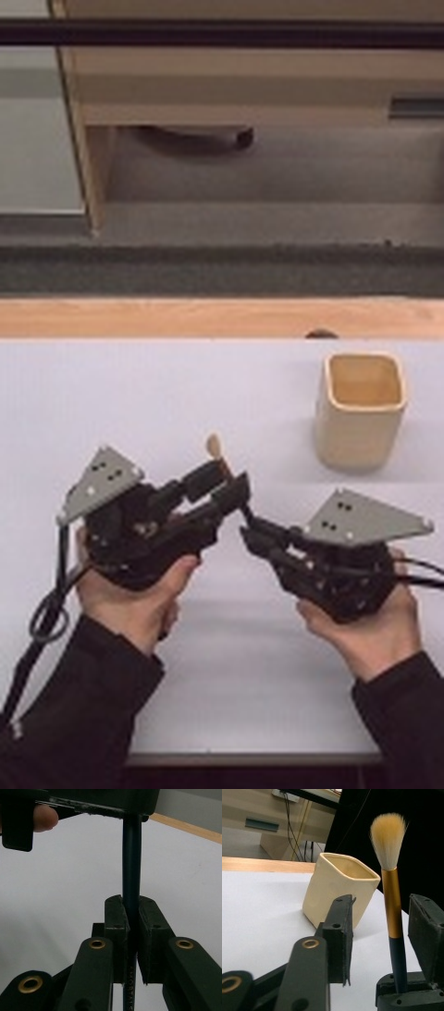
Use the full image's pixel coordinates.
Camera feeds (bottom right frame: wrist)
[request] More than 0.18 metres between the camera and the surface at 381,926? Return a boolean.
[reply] true
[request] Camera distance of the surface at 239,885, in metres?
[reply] around 0.360 metres
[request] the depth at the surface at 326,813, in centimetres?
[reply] around 159.1 centimetres
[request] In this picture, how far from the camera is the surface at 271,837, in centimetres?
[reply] around 188.4 centimetres
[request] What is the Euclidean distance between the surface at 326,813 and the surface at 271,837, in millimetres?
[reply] around 584 millimetres
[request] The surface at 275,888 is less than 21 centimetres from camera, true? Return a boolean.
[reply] false
